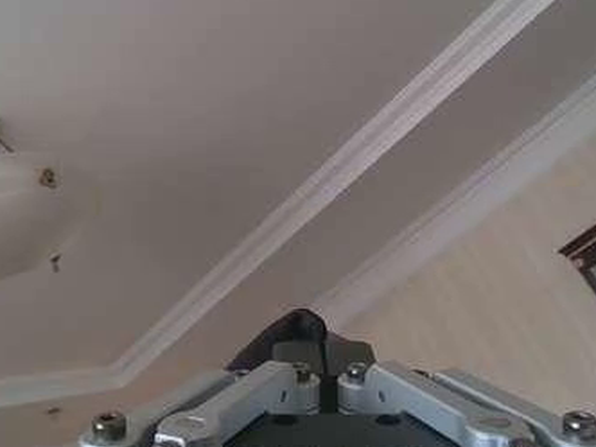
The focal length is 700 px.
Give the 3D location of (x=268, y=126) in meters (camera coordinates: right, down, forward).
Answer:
(-0.117, -0.386, 2.791)

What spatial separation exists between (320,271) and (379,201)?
67.9 cm

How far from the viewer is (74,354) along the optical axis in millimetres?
3911

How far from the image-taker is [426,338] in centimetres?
404.1

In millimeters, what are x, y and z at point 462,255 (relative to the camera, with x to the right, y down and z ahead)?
(904, 176, 3913)

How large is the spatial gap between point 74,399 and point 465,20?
120.49 inches

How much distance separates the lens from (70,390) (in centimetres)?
407.4

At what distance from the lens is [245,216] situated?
336.1 cm

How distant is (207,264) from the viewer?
363.5cm

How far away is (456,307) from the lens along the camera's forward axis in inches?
154.36

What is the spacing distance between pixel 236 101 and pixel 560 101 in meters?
1.776

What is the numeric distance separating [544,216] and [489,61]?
1101 mm

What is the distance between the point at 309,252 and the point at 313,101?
1.143 m

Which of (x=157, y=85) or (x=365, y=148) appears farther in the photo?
(x=365, y=148)

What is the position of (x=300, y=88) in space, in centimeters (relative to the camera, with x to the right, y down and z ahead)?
(1.1, -51.5, 267.9)

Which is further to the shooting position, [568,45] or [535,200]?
[535,200]

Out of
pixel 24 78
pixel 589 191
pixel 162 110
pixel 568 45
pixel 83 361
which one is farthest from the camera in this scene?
pixel 83 361

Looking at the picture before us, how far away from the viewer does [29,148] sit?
7.631 ft

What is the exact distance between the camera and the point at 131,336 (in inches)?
158.48

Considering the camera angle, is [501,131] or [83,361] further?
[83,361]

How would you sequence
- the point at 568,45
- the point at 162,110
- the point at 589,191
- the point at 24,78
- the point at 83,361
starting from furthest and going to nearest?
the point at 83,361 > the point at 589,191 > the point at 568,45 > the point at 162,110 > the point at 24,78

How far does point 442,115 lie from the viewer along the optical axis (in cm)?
307.2

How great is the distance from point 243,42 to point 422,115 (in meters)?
1.002
